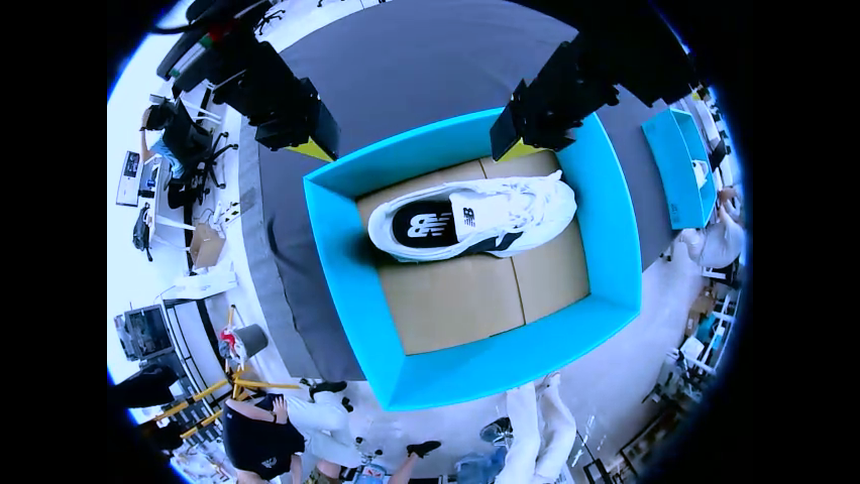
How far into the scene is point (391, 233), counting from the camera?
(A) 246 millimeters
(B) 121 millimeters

A

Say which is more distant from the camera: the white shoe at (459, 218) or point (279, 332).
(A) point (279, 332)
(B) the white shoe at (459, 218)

A

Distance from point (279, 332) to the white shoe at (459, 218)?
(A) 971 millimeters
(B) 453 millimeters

B

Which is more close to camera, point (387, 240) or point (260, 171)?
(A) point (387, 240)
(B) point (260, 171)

A

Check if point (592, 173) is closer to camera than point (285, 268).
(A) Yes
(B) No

A

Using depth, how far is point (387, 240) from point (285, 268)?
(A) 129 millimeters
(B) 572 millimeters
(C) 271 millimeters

C

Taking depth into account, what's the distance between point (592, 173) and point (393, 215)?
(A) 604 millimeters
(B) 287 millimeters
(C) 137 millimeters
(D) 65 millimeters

B

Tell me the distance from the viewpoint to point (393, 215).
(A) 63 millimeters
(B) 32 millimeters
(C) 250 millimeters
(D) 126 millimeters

C

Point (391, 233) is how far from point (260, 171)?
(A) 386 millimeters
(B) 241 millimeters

A

